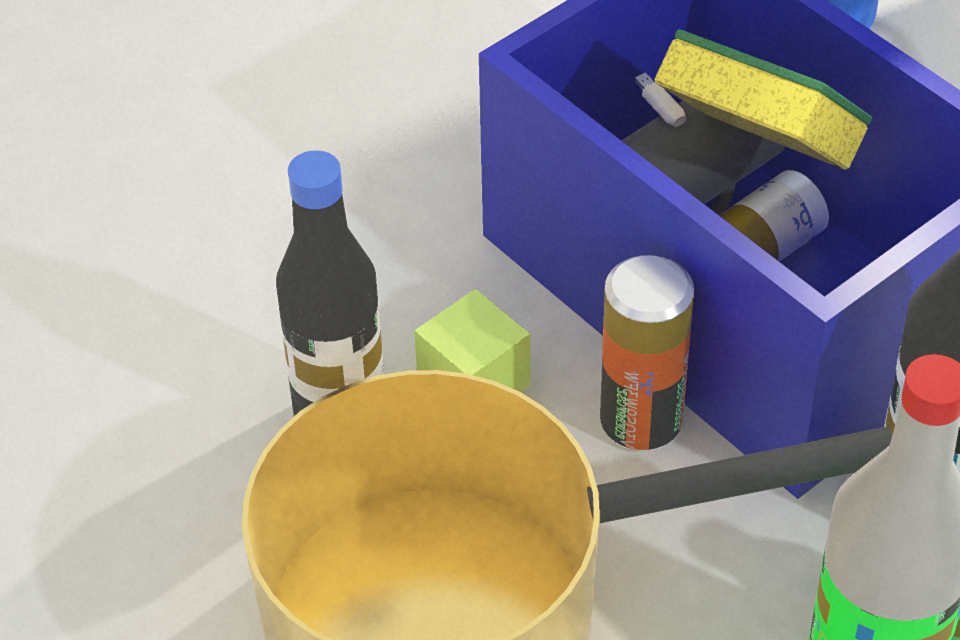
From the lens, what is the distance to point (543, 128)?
1.37 meters

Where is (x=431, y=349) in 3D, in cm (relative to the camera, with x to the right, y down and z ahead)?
(-3.1, 1.9, 138.5)

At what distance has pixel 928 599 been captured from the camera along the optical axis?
111.5 cm

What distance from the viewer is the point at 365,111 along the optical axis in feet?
5.23

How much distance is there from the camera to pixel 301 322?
129.4 centimetres

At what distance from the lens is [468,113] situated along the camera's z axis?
1592mm

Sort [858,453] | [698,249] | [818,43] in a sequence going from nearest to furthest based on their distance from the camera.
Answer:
[858,453] → [698,249] → [818,43]

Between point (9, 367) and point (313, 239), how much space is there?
0.30 meters

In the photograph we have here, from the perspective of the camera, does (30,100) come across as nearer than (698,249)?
No

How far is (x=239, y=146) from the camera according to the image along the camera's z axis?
1574 millimetres

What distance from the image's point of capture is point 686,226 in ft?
4.25

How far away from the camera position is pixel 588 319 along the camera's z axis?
4.775 feet

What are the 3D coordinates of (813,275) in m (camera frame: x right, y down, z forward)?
(0.226, -0.030, 1.479)

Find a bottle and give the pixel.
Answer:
(325, 288)

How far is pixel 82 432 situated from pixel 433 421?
245mm

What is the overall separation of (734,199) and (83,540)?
50.8cm

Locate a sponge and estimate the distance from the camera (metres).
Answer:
(763, 99), 1.332 metres

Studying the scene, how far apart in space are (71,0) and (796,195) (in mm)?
592

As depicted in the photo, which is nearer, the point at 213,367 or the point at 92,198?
the point at 213,367
